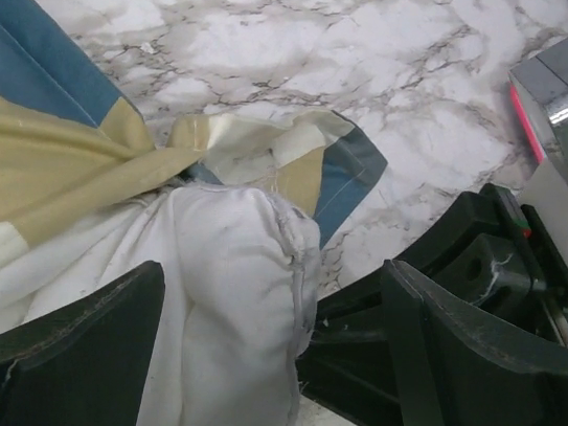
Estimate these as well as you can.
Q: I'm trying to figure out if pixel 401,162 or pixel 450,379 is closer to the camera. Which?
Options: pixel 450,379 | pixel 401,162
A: pixel 450,379
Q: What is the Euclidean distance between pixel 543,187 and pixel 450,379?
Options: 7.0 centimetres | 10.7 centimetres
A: 10.7 centimetres
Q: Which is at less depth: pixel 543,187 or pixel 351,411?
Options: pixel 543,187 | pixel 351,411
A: pixel 543,187
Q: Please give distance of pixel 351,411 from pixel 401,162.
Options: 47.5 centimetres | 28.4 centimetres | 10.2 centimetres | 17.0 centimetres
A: 28.4 centimetres
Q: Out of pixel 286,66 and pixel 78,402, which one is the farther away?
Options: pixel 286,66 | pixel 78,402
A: pixel 286,66
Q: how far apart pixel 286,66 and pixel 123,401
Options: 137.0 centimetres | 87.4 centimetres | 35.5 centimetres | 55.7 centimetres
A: 35.5 centimetres
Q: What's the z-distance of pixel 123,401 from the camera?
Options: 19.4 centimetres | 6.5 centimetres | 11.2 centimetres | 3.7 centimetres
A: 11.2 centimetres
